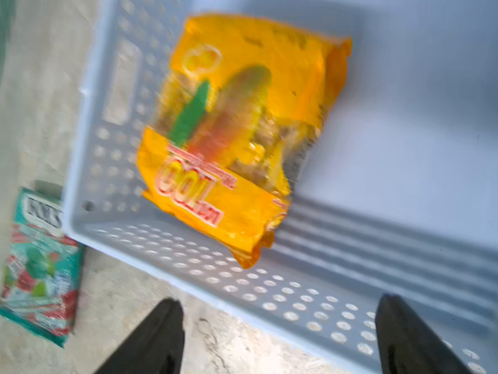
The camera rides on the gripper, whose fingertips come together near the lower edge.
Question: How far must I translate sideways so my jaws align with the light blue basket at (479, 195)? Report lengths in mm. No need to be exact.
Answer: right 136

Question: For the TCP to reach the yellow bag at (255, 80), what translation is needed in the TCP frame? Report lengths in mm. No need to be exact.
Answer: left 15 / up 61 / forward 144

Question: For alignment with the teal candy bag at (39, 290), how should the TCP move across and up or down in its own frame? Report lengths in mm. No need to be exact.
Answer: left 280 / down 167

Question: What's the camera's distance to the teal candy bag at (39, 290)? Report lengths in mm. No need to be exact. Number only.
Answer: 342

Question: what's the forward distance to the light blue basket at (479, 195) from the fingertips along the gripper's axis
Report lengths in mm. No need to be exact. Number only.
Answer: 109

